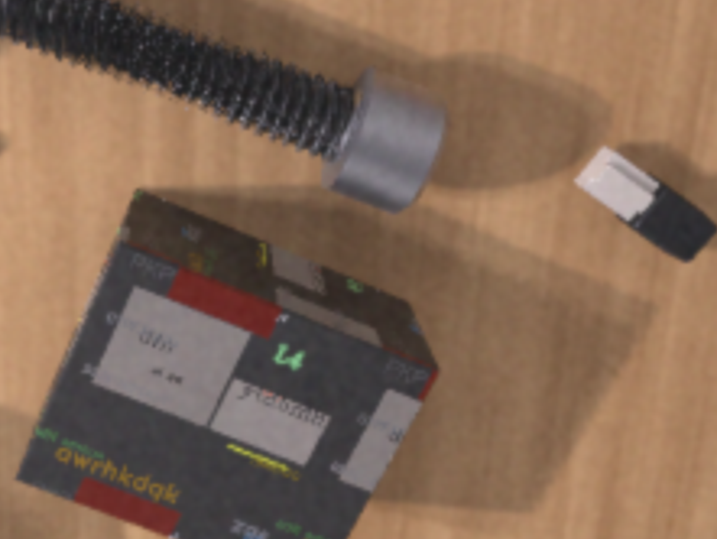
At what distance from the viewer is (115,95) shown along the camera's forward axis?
22.1 cm

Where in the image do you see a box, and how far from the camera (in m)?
(228, 394), 0.212 m

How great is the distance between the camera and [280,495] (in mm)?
224

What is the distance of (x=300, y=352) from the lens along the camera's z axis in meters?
0.210

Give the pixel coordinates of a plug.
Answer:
[647, 206]

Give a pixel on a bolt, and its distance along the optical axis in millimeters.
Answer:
(345, 125), 208 millimeters

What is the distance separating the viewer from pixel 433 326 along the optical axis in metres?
0.257

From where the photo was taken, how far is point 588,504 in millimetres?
285
